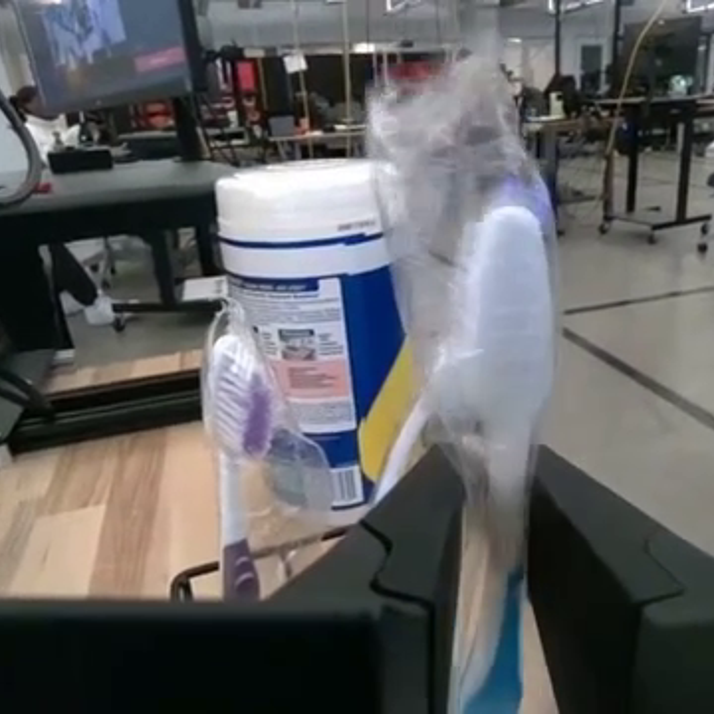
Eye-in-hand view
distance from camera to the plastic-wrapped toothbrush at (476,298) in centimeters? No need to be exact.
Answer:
9 centimeters.
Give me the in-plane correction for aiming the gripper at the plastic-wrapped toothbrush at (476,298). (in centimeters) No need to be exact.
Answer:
Left by 0 centimeters, up by 3 centimeters.
